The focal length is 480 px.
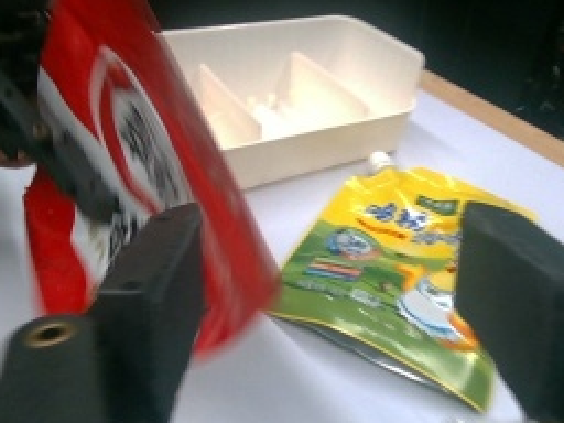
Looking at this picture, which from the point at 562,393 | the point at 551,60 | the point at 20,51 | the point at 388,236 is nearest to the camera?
the point at 562,393

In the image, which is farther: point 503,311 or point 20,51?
point 20,51

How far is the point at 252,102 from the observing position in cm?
49.4

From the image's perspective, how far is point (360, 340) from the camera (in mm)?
268

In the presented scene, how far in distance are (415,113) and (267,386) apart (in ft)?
1.225

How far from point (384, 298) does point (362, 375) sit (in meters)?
0.046

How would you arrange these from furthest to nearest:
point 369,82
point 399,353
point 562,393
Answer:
point 369,82, point 399,353, point 562,393

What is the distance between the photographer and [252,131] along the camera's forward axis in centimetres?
39.8

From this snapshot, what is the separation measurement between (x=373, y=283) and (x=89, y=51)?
0.660 feet

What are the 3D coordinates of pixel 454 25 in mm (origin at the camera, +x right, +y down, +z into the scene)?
(637, -686, 1732)

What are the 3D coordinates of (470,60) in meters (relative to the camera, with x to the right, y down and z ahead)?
(0.703, -0.563, 1.757)

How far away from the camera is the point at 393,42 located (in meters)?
0.452

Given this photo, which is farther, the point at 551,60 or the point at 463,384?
the point at 551,60

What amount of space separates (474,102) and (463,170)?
0.197m

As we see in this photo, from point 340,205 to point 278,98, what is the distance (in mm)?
182

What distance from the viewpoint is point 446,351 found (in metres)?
0.262

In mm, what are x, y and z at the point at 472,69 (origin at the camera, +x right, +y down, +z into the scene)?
(713, -531, 1762)

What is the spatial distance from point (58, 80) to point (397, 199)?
0.261 meters

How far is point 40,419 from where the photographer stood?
5.2 centimetres

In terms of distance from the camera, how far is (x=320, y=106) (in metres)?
0.472

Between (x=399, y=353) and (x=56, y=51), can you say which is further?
(x=399, y=353)

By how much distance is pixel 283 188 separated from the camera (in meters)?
0.402

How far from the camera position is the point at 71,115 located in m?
0.205
